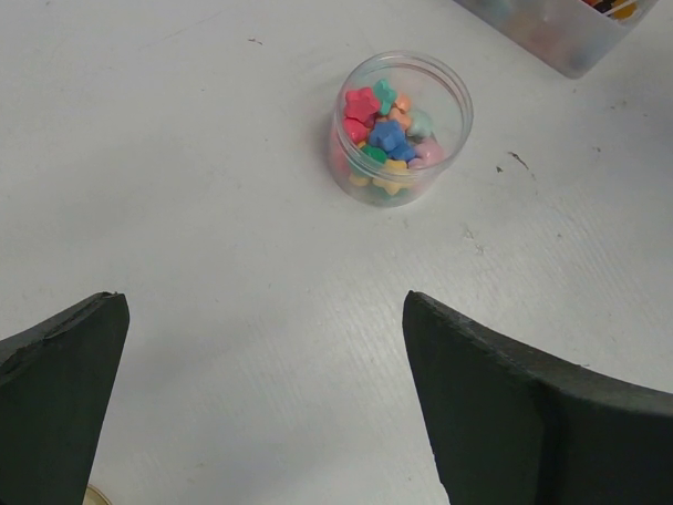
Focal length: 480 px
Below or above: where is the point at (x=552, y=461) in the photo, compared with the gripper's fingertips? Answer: In the photo, the point at (x=552, y=461) is below the gripper's fingertips.
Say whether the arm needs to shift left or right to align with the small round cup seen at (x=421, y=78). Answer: Right, judging by the image.
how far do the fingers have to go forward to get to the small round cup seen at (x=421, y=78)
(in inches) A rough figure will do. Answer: Approximately 8 in.
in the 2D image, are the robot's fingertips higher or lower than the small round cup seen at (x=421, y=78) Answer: In the 2D image, the robot's fingertips appear lower than the small round cup seen at (x=421, y=78).
